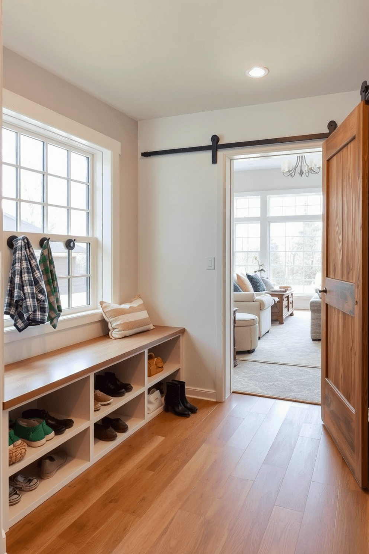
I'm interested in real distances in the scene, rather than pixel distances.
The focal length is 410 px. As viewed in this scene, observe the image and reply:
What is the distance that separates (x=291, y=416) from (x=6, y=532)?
80.7 inches

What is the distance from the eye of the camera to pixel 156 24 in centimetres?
212

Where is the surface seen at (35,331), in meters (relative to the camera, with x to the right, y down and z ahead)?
(-0.93, 0.34, 2.57)

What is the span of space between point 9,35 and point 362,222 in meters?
2.13

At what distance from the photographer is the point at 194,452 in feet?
8.29

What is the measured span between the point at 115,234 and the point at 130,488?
6.26 ft

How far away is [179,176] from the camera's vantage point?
3534mm

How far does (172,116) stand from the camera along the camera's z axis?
3.53 metres

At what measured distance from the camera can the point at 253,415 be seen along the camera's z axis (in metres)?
3.12

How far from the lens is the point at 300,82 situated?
2.83 metres

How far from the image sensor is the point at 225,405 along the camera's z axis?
333 cm

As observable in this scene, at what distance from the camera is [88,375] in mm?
2328

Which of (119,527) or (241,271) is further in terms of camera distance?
(241,271)

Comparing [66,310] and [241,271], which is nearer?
[66,310]

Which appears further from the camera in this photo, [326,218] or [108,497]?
[326,218]

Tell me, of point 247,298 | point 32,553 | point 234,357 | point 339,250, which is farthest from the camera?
point 247,298

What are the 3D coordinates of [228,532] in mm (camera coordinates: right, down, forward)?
(193, 1111, 1789)

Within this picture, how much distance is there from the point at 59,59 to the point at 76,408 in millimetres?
2087

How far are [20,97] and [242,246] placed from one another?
6.81m

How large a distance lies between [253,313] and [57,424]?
153 inches

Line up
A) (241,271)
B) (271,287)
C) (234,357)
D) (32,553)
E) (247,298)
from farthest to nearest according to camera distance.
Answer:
(241,271) → (271,287) → (247,298) → (234,357) → (32,553)

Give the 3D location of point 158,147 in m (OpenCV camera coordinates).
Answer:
(-0.23, -1.14, 3.60)

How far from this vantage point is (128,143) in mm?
3537
